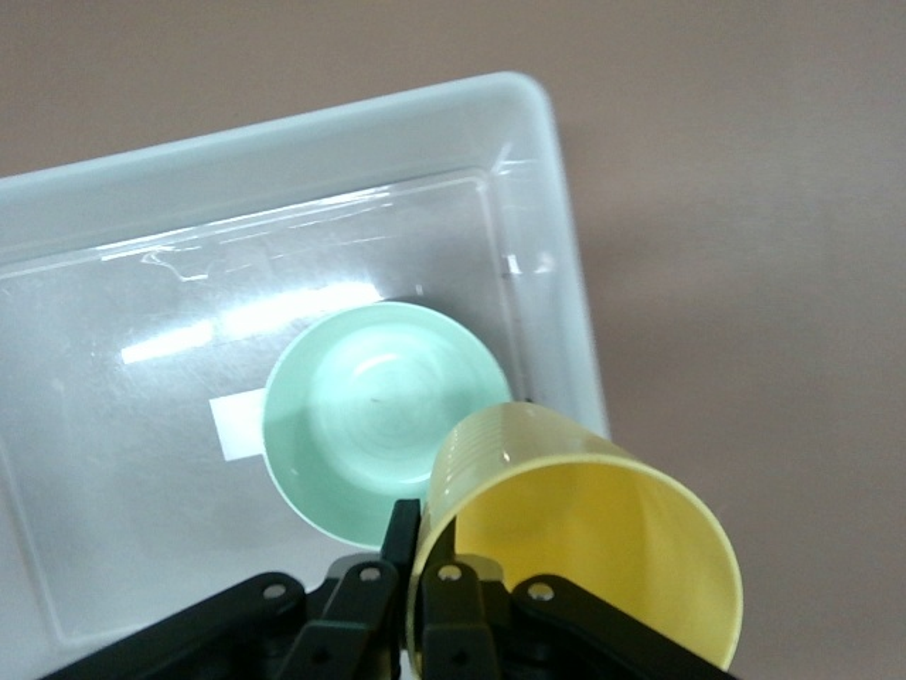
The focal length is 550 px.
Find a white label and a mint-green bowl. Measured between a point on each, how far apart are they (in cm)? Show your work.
White label: pixel (234, 427), depth: about 30.3 cm
Mint-green bowl: pixel (370, 411), depth: about 30.4 cm
Gap in the image plane: about 7.6 cm
Depth gap = 30.4 - 30.3 = 0.1 cm
Distance = sqrt(gap in the image plane^2 + depth gap^2) = sqrt(7.6^2 + 0.1^2) = 7.6 cm
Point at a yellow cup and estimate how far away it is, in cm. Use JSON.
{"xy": [595, 539], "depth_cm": 18.5}
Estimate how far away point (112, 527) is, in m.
0.31
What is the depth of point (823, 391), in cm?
31.2
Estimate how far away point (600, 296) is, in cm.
30.2
